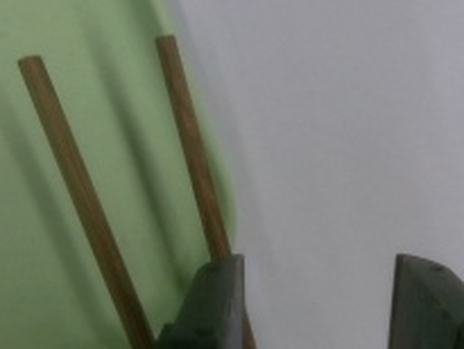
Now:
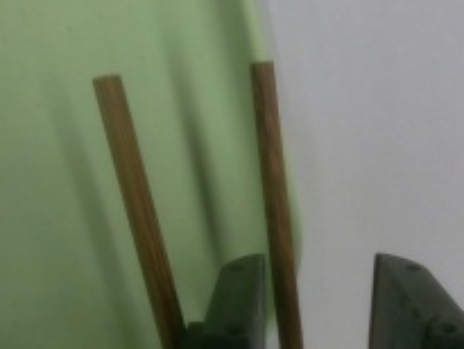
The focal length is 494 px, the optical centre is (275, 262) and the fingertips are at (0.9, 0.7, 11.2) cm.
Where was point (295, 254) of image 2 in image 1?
[229, 235]
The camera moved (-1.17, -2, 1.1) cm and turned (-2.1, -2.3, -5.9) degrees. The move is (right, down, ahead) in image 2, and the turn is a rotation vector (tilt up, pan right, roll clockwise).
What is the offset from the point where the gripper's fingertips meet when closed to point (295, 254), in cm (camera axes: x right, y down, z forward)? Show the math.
Match in image 1: (229, 235)
Lens distortion: small
With the camera's turn undone = (229, 235) rotated by (2.1, 2.3, 5.9) degrees = (253, 213)
Parallax in x = 253 - 295 = -42 px
Pixels from centre = 253 - 275 = -22 px
Depth = (focal length * move right - pixels from centre * move ahead) / parallax = (494 * (-1.17) - (-22) * 1.1) / (-42) = (-577.98 - (-24.2)) / (-42) = -553.78 / (-42) = 13.2 cm
Right of the camera = (x - centre x) * depth / focal length = (295 - 275) * 13.2 / 494 = 0.5 cm
Down from the camera = (y - centre y) * depth / focal length = (254 - 262) * 13.2 / 494 = -0.2 cm
From the fingertips = (right, down, depth) - fingertips = (0.5, -0.2, 13.2) - (0.9, 0.7, 11.2) = (-0.4, -0.9, 2.0) cm
Would closing now pinch that exact spot? no
